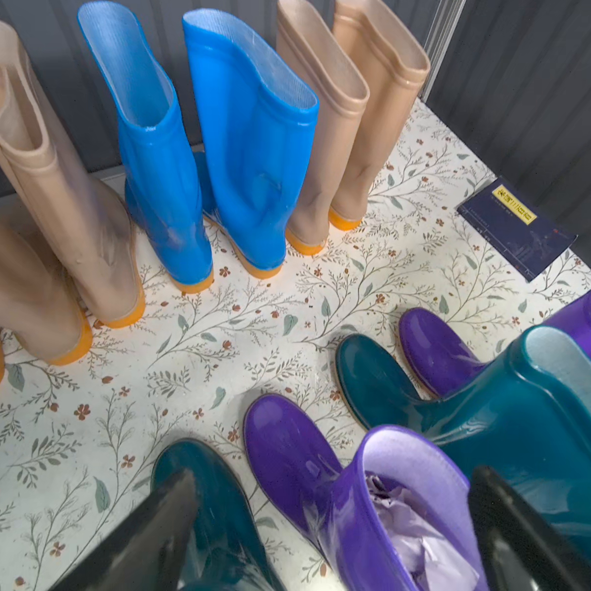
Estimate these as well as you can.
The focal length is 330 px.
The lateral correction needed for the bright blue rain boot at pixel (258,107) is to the left.
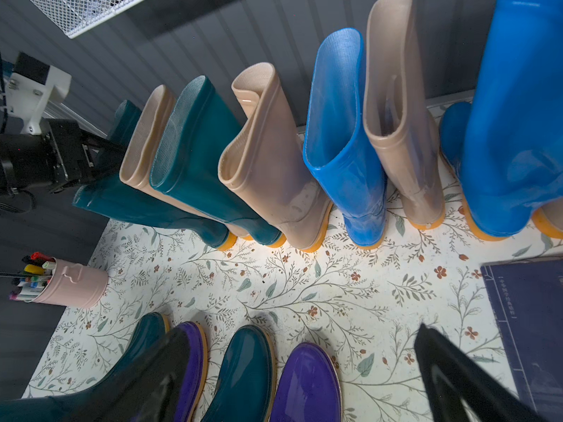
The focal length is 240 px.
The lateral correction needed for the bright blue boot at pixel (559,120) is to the right.
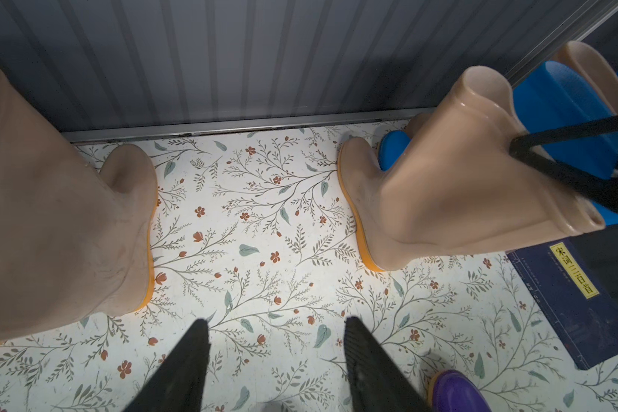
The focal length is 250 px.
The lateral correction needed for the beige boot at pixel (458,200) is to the right.
